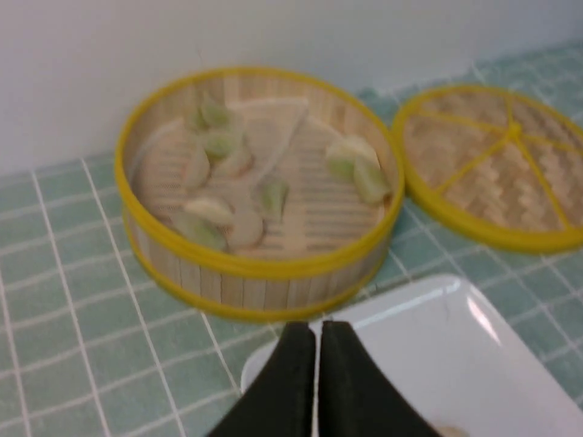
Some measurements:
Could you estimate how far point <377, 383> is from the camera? ~0.087 m
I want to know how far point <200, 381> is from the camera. ~0.421 m
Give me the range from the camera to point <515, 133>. ~0.637 m
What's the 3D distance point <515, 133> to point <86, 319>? ~0.501 m
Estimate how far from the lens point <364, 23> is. ~0.621 m
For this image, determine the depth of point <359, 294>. ~0.490 m
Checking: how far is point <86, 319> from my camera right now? ~0.448 m
